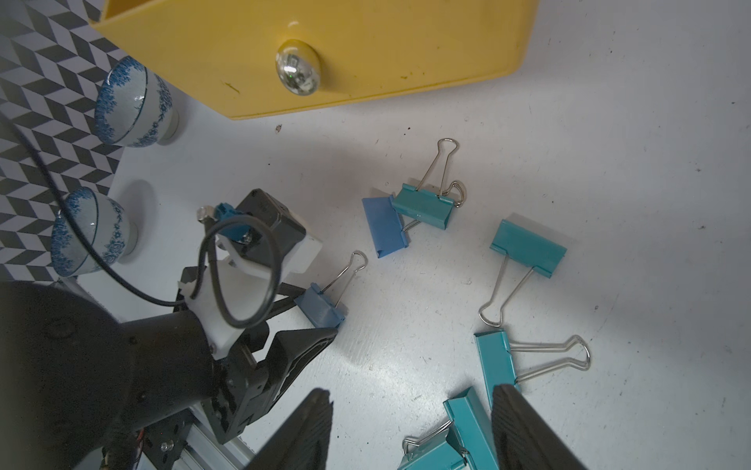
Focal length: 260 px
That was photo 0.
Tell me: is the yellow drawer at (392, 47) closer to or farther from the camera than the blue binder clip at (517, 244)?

Closer

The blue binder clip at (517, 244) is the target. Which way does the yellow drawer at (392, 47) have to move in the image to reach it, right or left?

Right

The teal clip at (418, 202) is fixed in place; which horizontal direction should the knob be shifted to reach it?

Right

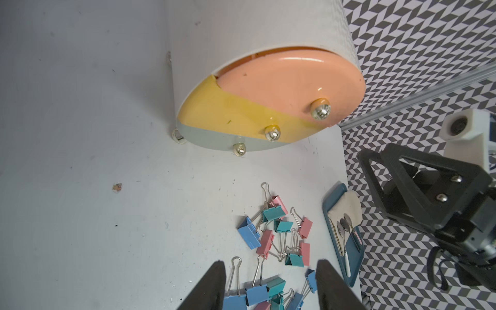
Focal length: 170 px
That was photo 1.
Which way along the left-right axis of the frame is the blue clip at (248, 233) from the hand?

Left

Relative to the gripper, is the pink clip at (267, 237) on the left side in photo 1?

No

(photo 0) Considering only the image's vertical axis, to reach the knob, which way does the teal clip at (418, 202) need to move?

Up

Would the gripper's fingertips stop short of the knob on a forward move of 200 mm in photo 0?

No

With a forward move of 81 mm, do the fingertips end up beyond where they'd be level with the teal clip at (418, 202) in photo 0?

No

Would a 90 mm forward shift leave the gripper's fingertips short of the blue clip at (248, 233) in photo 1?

Yes

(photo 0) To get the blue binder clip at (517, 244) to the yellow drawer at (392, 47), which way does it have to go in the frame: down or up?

Up

